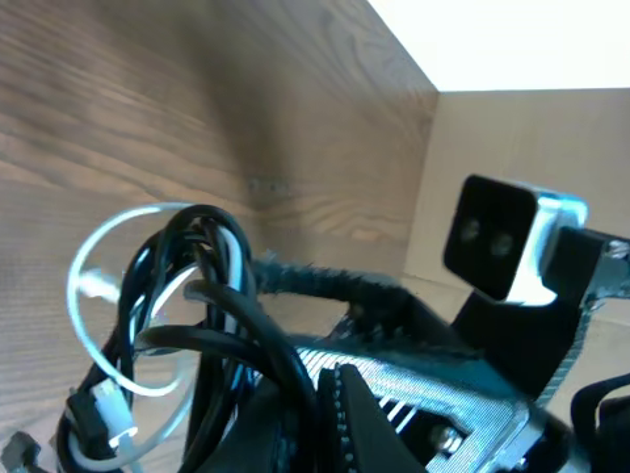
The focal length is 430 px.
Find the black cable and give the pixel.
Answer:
(176, 264)

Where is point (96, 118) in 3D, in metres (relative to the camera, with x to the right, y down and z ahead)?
(-0.170, -0.092, 0.330)

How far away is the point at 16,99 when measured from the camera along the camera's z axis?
0.28 metres

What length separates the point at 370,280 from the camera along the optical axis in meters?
0.18

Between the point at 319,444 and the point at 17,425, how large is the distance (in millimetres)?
351

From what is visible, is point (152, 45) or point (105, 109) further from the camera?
point (152, 45)

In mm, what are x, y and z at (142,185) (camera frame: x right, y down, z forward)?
(-152, -44, 374)

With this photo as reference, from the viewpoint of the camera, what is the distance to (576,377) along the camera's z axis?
0.76 m

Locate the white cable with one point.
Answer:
(72,291)

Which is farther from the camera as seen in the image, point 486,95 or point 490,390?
point 486,95

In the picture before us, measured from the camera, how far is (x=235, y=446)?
0.06 metres

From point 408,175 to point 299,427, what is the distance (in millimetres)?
846

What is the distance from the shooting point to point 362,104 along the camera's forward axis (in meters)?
0.67

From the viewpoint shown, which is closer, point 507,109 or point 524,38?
point 524,38

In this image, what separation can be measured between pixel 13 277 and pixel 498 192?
32.1 centimetres

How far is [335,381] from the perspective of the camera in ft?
0.28

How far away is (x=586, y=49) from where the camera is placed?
0.67m

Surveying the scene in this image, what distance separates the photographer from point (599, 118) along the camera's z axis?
0.77 metres

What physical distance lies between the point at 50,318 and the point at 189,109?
0.22 metres
